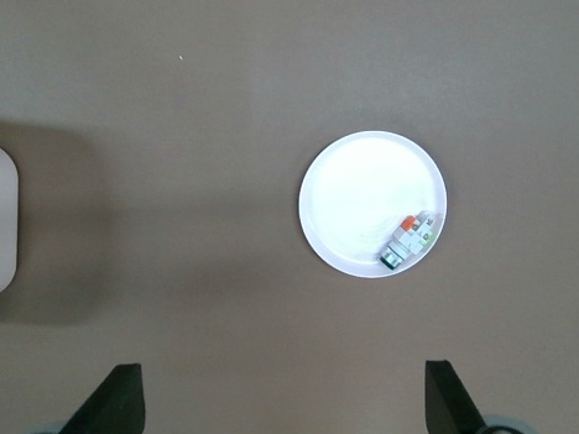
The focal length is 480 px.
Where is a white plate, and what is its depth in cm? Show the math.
Location: (371, 179)
Opposite edges: (300, 204), (446, 204)
Size in pixels = 446 - 300 = 146 px
Real size ~ 18.4 cm
Depth = focal length * real size / size in pixels = 480 * 18.4 / 146 = 60.5 cm
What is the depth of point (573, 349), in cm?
64.1
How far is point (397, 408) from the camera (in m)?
0.646
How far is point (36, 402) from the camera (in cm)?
63.3
